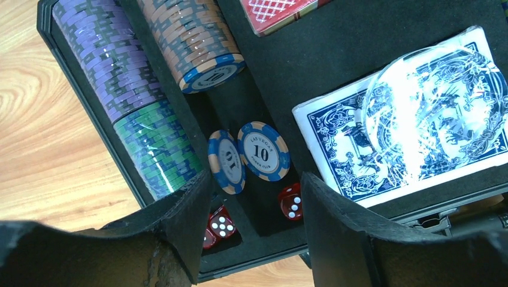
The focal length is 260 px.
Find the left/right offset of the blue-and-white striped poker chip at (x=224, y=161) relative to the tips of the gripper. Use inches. 0.7 in to the left, approximately.
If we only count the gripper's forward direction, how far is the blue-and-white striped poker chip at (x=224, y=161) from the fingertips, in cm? About 0.7 cm, forward only.
